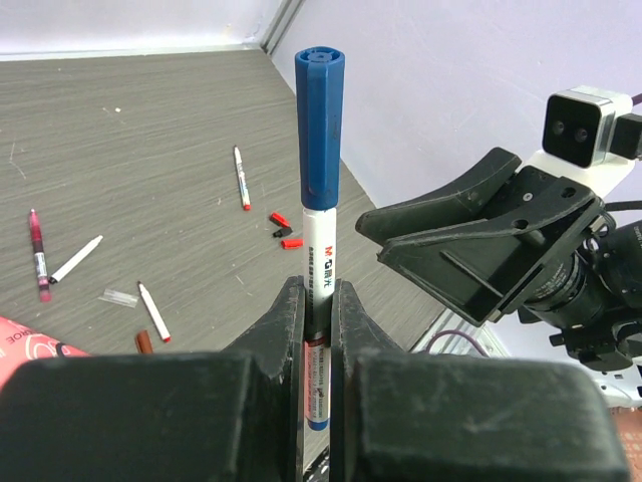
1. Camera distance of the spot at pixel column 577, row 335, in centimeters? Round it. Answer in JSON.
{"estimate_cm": 32}
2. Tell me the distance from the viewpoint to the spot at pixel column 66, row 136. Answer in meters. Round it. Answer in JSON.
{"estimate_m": 0.55}
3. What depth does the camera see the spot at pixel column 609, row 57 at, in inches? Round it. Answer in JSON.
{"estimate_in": 22}
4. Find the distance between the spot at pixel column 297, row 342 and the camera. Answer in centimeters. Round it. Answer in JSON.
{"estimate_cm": 9}
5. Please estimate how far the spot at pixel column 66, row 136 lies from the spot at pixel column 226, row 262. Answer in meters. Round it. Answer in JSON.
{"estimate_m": 0.28}
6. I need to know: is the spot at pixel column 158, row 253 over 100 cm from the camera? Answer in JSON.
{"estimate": false}
